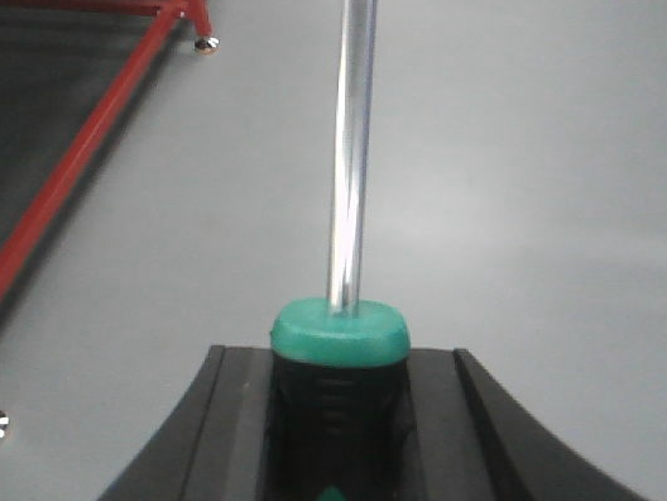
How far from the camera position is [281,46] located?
206.0 cm

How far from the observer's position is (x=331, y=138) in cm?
158.6

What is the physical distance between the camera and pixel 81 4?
6.673 ft

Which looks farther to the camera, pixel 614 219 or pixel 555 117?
pixel 555 117

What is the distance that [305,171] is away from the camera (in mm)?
1690

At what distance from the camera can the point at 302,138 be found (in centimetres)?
177.2

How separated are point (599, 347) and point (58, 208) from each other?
4.457 feet

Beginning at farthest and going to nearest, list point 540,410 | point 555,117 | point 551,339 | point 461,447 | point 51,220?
1. point 555,117
2. point 51,220
3. point 551,339
4. point 540,410
5. point 461,447

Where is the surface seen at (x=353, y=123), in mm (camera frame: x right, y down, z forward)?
(4, -23, 113)

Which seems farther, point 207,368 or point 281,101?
point 281,101

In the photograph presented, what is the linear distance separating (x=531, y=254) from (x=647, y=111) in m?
0.652

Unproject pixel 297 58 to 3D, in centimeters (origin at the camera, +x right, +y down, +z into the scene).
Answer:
(-11.7, -62.2, 201.5)

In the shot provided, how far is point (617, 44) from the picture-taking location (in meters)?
1.980

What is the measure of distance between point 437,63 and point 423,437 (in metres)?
1.987

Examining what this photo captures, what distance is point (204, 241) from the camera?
1.561 m

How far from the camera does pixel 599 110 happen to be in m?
1.782

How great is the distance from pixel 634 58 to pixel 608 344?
3.466ft

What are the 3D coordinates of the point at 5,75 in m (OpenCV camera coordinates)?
(-1.049, -0.562, 2.017)

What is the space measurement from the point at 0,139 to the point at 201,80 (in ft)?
1.978

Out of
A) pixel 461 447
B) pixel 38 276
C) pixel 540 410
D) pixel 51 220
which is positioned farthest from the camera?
pixel 51 220

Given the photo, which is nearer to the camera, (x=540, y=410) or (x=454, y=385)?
(x=454, y=385)

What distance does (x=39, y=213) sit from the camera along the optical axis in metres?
1.466

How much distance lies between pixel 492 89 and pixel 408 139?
339 millimetres
